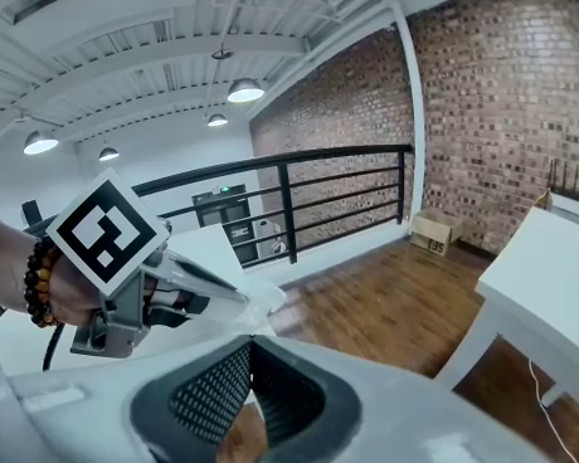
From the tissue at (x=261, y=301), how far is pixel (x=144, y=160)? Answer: 6.18 m
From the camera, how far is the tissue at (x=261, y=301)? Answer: 0.22 m
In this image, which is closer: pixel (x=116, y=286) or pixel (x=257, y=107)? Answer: Pixel (x=116, y=286)
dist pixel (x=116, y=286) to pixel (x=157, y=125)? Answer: 6.29 m
